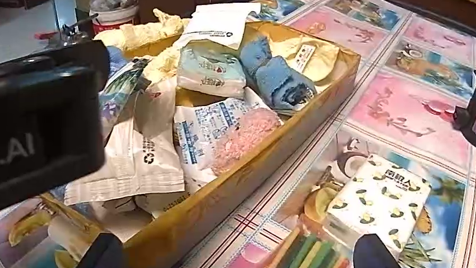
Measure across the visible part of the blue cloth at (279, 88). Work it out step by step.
Actual size ≈ 3.5 cm
Opposite edges: (265, 102), (297, 72)
Apparent size = √((297 − 265)² + (102 − 72)²) = 44 px
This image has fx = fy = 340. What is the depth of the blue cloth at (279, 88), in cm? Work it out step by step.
Distance from the camera = focal length × actual size / apparent size = 340 × 3.5 / 44 = 27.0 cm
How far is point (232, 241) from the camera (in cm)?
20.4
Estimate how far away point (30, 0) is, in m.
2.87
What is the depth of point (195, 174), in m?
0.24
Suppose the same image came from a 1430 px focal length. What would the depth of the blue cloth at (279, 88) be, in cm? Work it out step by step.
Distance from the camera = focal length × actual size / apparent size = 1430 × 3.5 / 44 = 113.8 cm
